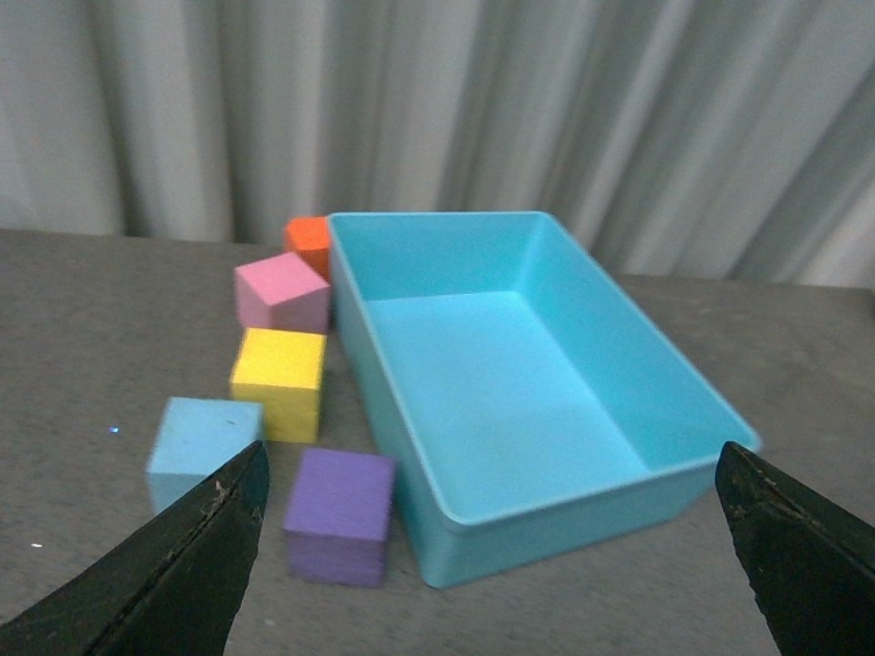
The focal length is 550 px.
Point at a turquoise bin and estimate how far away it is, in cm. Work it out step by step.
Position in the image: (544, 424)
Endpoints: (367, 412), (645, 318)
Apparent size = √((645 − 367)² + (412 − 318)²) = 293 px
Actual size ≈ 24.8 cm
Distance = focal length × actual size ÷ apparent size = 550 × 24.8 ÷ 293 = 46.6 cm
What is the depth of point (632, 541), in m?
0.41
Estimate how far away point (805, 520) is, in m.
0.08
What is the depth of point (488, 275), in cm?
61.9
